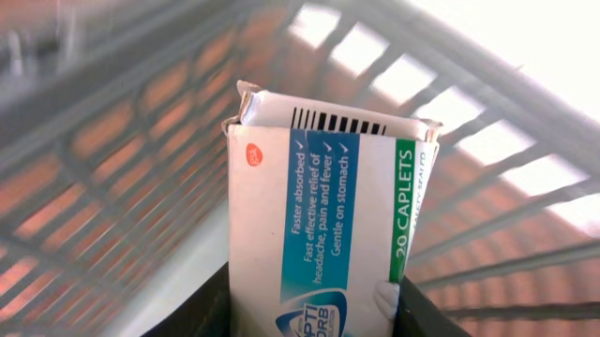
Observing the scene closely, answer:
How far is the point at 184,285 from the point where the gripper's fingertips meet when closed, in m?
0.25

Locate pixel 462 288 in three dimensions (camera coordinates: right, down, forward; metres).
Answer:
(0.142, 0.106, 0.267)

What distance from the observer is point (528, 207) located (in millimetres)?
202

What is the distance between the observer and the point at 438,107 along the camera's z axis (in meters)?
0.19

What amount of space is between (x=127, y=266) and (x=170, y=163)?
97 mm

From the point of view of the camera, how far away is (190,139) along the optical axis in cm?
20.7

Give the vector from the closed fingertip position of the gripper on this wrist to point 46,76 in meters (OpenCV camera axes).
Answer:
(-0.089, -0.066, 0.011)

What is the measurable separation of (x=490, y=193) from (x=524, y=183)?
0.02 metres

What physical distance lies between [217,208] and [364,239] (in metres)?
0.29

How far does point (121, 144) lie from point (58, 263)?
7.6 cm

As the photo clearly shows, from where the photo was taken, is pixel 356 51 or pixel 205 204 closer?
pixel 356 51

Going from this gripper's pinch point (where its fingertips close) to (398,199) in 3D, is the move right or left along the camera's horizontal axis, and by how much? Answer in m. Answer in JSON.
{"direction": "right", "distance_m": 0.022}

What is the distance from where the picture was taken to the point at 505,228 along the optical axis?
0.722ft

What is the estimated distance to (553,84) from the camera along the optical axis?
0.17 metres

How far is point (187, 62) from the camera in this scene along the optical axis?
162 mm

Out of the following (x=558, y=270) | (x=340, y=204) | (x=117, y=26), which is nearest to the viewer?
(x=340, y=204)

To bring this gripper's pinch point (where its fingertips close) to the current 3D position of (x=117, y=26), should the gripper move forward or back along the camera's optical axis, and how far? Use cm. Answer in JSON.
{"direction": "forward", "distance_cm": 2.4}

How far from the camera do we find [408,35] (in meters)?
0.18

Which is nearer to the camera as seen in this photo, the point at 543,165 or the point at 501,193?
the point at 543,165

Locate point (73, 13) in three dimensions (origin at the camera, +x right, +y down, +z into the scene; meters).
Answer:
(-0.078, -0.053, 0.103)

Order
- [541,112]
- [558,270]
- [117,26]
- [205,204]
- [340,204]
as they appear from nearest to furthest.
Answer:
[340,204], [117,26], [541,112], [558,270], [205,204]

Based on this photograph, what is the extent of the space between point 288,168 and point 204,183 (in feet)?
0.71

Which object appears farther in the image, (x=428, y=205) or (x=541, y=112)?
(x=428, y=205)

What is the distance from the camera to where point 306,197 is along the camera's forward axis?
0.219ft

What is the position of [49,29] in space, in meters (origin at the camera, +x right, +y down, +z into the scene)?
(-0.083, -0.046, 0.099)

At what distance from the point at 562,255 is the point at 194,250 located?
0.31 m

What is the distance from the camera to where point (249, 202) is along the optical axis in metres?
0.07
